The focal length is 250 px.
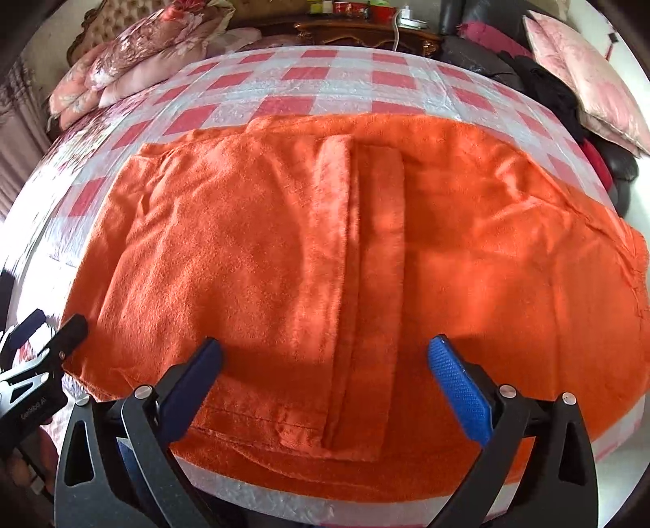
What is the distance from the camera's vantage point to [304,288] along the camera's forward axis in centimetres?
12.0

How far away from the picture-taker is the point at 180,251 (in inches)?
5.04

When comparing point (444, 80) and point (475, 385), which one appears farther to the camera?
point (444, 80)

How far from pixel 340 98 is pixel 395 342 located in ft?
0.782

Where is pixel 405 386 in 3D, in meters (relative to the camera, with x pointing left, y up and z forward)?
(-0.035, -0.053, 0.100)

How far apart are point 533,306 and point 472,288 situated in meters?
0.043

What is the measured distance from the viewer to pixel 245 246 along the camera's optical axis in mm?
128

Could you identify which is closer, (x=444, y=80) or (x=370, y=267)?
(x=370, y=267)

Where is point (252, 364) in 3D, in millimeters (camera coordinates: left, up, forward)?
(34, -44, 105)

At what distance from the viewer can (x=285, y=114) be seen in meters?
0.205

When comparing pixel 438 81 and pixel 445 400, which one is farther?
pixel 438 81

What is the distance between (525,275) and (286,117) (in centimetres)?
20.2

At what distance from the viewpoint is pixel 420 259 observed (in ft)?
0.412

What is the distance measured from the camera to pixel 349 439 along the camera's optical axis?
88 mm

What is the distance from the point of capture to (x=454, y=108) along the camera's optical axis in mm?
217

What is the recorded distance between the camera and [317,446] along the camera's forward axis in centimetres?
8.4

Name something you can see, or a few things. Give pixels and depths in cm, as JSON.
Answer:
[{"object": "orange pants", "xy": [325, 260], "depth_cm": 12.4}]

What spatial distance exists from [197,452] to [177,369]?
5.2cm
